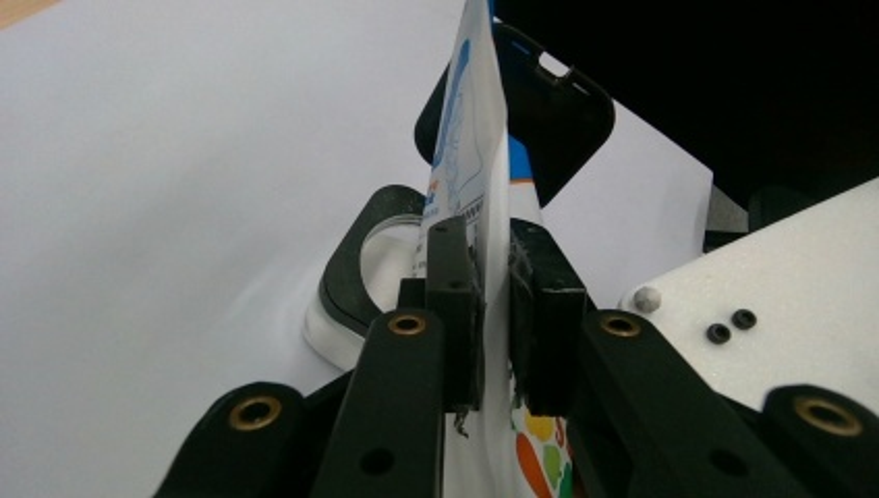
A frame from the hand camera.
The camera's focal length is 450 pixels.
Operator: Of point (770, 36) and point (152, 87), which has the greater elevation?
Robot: point (770, 36)
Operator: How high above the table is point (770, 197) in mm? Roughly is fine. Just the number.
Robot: 51
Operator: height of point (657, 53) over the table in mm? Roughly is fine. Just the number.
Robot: 31
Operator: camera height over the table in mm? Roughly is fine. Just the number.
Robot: 255
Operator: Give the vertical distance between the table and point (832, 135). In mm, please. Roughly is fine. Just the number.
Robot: 68
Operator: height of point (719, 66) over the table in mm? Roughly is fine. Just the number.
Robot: 55
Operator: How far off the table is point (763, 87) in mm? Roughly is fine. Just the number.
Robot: 64
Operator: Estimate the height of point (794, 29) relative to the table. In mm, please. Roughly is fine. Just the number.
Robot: 117
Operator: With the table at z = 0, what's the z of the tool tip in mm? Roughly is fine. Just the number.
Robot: 163
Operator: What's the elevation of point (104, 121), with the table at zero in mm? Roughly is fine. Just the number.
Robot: 0
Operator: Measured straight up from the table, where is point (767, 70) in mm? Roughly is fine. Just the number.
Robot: 78
